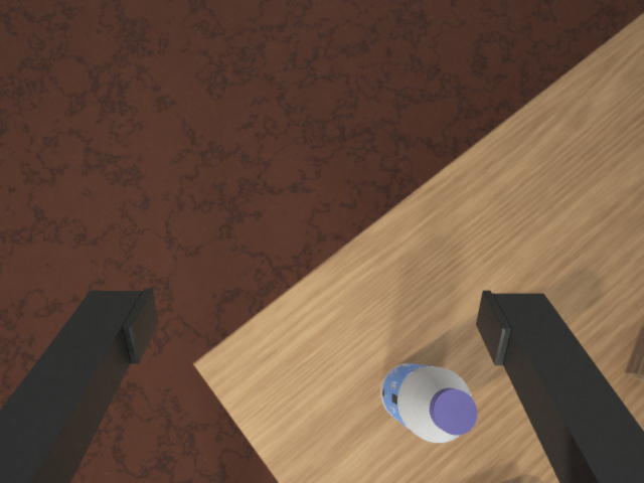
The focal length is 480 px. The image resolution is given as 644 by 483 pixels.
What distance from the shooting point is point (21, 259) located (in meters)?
1.333

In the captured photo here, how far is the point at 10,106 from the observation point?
1432 millimetres

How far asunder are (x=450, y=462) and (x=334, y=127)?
1.123 meters

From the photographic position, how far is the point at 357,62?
149.4cm

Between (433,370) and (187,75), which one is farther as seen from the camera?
(187,75)

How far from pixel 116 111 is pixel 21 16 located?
448 mm

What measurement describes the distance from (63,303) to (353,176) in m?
0.874

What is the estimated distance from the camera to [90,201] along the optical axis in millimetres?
1374

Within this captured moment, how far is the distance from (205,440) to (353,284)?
93.1 centimetres

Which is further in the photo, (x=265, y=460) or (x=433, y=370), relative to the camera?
(x=265, y=460)

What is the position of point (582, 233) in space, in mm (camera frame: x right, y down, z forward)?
(284, -8, 529)

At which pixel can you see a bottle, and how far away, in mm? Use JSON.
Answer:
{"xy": [429, 401], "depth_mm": 350}

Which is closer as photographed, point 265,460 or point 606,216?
point 265,460

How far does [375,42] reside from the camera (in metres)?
1.512

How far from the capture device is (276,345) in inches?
19.45

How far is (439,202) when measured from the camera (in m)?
0.532

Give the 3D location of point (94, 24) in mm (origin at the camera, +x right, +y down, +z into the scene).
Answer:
(-706, -672, 1499)

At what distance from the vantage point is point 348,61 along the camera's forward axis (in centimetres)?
149.4
